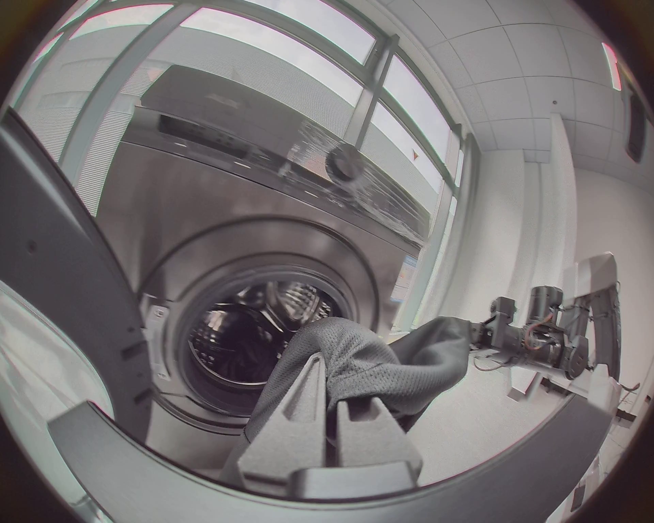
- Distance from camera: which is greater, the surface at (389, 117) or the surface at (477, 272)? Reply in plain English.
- In terms of distance to the camera, between the surface at (389, 117) and the surface at (477, 272) the larger belongs to the surface at (477, 272).
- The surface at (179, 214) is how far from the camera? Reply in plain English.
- The camera sees the surface at (179, 214) at a depth of 0.5 ft.
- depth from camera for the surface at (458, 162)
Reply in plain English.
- From the lens, the surface at (458, 162) is about 6.0 ft away.
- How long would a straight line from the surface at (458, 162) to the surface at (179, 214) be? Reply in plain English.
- Between the surface at (458, 162) and the surface at (179, 214), the distance is 9.3 ft.
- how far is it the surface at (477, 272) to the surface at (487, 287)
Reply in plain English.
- Measured point to point, the surface at (477, 272) and the surface at (487, 287) are 0.7 ft apart.
